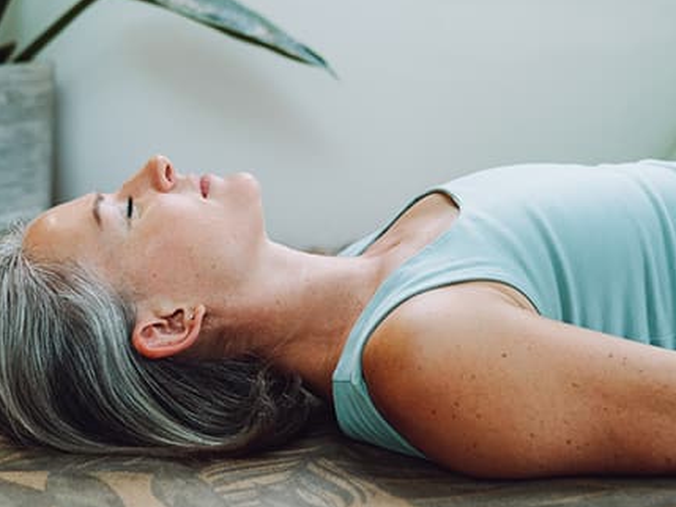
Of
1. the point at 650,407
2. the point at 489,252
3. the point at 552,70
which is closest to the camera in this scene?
the point at 650,407

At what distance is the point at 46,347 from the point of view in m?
1.04

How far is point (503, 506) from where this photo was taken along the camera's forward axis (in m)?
0.88

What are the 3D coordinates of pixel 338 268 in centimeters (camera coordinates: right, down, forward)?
(0, 2, 112)

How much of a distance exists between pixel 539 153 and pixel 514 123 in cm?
8

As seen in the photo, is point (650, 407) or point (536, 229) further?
point (536, 229)

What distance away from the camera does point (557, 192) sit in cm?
111

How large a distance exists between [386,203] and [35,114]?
668 mm

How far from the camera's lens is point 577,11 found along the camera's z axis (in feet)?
6.30

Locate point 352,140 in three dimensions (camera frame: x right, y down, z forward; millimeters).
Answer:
(27, -214, 1987)

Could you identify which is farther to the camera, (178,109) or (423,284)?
(178,109)

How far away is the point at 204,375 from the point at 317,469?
162mm

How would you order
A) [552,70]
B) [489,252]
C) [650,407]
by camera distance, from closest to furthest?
[650,407] < [489,252] < [552,70]

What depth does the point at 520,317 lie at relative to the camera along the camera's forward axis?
2.99 feet

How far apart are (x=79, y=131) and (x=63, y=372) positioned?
1.11m

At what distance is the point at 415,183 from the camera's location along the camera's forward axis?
1986 millimetres

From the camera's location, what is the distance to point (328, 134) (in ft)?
6.53

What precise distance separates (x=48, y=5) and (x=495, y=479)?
147 centimetres

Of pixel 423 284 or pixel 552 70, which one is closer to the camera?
pixel 423 284

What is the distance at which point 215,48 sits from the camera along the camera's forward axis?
6.54ft

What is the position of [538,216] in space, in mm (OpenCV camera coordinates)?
(208, -38, 1078)

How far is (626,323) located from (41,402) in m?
0.59

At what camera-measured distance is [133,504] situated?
0.94 meters
